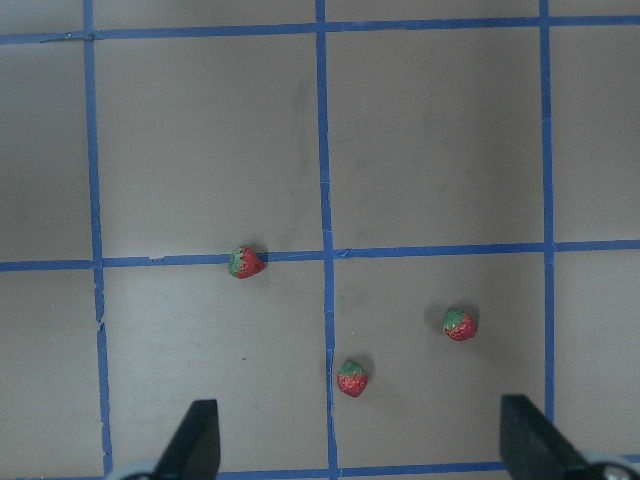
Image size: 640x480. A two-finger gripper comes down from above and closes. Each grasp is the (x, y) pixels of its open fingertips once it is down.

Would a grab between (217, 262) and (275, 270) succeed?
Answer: Yes

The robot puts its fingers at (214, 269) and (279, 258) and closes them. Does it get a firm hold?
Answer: Yes

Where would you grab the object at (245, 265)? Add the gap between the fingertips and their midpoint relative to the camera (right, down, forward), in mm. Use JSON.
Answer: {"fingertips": [[231, 240], [261, 282]], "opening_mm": 54, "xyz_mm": [-78, 21, 486]}

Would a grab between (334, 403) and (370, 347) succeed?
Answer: Yes

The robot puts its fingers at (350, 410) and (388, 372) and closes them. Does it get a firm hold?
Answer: No

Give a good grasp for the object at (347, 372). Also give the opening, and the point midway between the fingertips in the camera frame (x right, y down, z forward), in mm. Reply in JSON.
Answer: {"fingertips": [[327, 381], [375, 369]], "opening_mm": 52, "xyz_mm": [32, 142, 494]}

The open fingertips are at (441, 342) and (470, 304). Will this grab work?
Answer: Yes

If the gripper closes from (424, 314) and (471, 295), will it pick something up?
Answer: No

